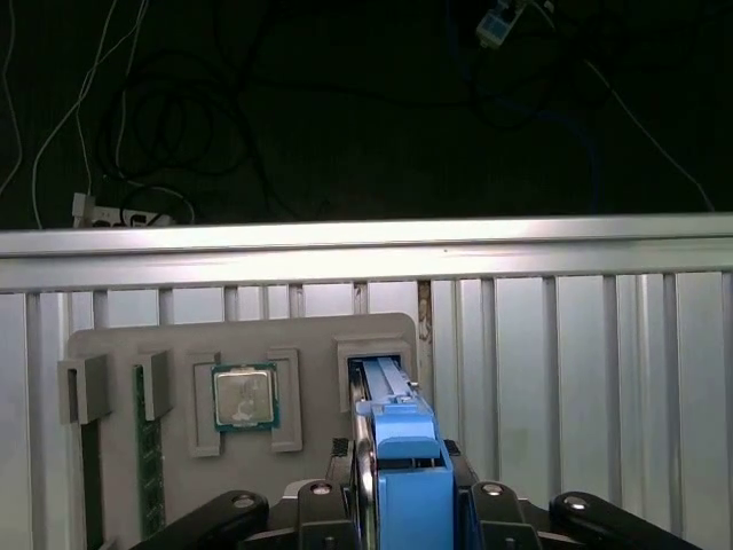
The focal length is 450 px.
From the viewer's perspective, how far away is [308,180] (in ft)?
3.633

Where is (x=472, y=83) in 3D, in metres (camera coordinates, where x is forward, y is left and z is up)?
(1.123, -0.264, 0.493)

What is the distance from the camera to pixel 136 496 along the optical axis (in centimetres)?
26.5

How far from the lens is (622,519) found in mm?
100

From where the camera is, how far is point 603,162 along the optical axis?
1.144m

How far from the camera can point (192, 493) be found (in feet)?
0.878

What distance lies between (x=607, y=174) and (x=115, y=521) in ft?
4.055

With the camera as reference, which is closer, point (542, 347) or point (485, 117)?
point (542, 347)

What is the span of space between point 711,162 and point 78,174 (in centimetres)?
160.0

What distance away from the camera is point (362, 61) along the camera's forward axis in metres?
1.109

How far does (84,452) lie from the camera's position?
255mm

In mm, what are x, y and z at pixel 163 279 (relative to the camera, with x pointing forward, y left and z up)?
(276, 124, 1)

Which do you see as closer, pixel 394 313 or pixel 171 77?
pixel 394 313

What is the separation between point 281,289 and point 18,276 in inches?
6.25

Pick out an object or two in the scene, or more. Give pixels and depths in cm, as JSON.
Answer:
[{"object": "RAM stick", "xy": [146, 457], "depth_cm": 24.8}, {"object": "grey tray", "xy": [113, 345], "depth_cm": 26.5}, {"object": "disk", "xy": [403, 440], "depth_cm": 13.3}, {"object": "CPU", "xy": [243, 399], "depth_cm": 25.7}]

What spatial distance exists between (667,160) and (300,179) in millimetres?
938

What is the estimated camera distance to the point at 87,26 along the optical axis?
109.7 centimetres

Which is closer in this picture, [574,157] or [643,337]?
[643,337]
